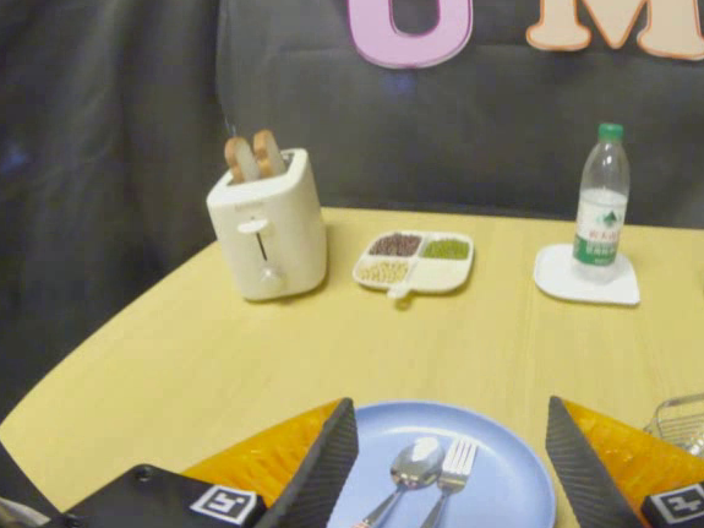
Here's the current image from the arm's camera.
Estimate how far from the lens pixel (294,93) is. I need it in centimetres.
81.1 centimetres
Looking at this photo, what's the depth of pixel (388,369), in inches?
16.3 inches
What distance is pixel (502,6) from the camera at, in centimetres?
52.1 centimetres
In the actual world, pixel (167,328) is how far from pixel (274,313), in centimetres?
17.8 centimetres
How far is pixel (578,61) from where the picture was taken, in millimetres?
512 millimetres
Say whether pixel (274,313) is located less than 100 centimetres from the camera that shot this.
yes
